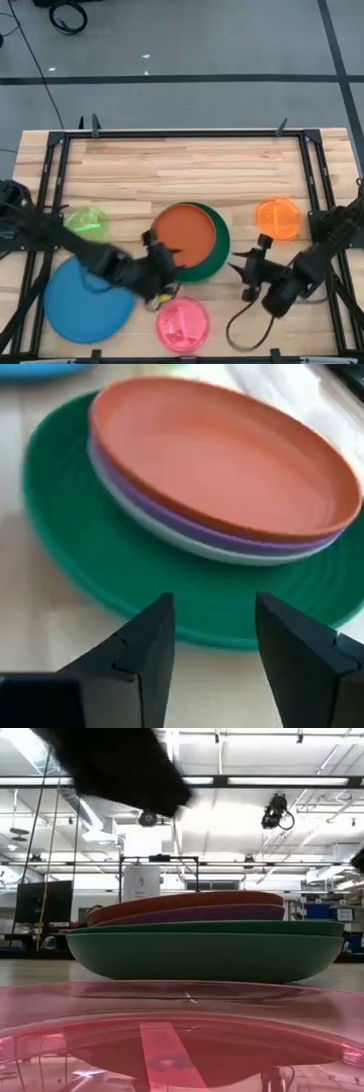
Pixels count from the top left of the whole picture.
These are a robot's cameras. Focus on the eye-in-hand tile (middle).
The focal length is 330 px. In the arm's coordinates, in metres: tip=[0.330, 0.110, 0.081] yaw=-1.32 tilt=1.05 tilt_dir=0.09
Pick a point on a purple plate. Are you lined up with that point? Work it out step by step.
Purple plate: pixel (172, 516)
Going straight down, the gripper lands at: (157, 686)
Error right in the image ≈ -0.011 m (as if seen from straight overhead; perspective puts the point's pixel right of the landing spot)
Error up in the image ≈ 0.071 m
Image right, in the arm's axes = (cos(yaw), sin(yaw)) = (cos(-1.32), sin(-1.32)) = (0.248, -0.969)
Image up, in the arm's axes = (-sin(yaw), cos(yaw)) = (0.969, 0.248)
Move = error right * image right + error up * image up = -0.011 * (0.248, -0.969) + 0.071 * (0.969, 0.248) = (0.066, 0.028) m
Goal = tip + move = (0.330, 0.110) + (0.066, 0.028) = (0.396, 0.138) m
Length of the move = sqrt(0.066^2 + 0.028^2) = 0.072 m
Lined up (within 0.02 m)? 0.072 >= 0.02, so no
